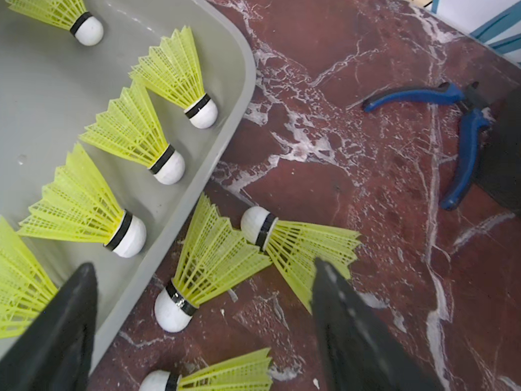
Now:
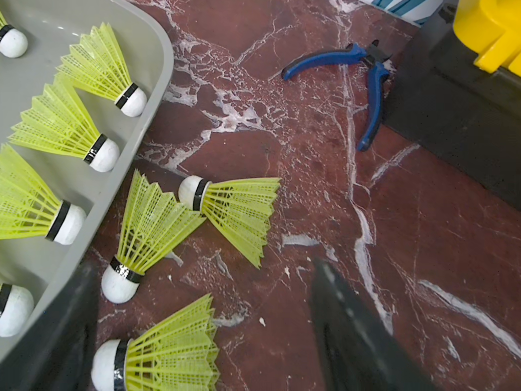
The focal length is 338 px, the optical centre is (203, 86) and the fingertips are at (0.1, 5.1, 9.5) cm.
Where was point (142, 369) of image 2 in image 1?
out of view
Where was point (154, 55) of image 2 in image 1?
[231, 67]
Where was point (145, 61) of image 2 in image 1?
[219, 70]
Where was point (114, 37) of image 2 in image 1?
[193, 42]
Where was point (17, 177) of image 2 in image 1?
[86, 183]
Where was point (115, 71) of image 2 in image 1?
[190, 79]
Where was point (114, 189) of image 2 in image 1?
[185, 219]
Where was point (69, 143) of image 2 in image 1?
[138, 151]
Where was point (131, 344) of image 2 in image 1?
[183, 380]
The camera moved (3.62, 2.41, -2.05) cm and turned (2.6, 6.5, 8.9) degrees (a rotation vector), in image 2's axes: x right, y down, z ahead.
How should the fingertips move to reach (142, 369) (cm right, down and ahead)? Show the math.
In image 1: out of view, so can't triangulate
Depth by eye ~ 19.9 cm
Right of the camera ~ -3.6 cm
Down from the camera ~ 15.6 cm
Offset = (right, down, depth) - fingertips = (-3.6, 15.6, 19.9) - (0.1, 5.1, 9.5) = (-3.7, 10.5, 10.4) cm
Between the fingers? no
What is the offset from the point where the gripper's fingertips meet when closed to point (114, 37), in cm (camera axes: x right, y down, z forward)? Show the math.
In image 1: (193, 42)
Lens distortion: small
With the camera's turn undone = (193, 42) rotated by (-2.6, -6.5, -8.9) degrees = (149, 62)
Shift in x = 149 - 114 = 35 px
Pixels from centre = 149 - 203 = -54 px
Depth = (focal length * move right - pixels from centre * move ahead) / shift = (338 * 3.62 - (-54) * (-2.05)) / 35 = (1223.56 - 110.7) / 35 = 1112.86 / 35 = 31.8 cm
Right of the camera ~ -8.3 cm
Down from the camera ~ -4.3 cm
Offset = (right, down, depth) - fingertips = (-8.3, -4.3, 31.8) - (0.1, 5.1, 9.5) = (-8.4, -9.4, 22.3) cm
Between the fingers? no
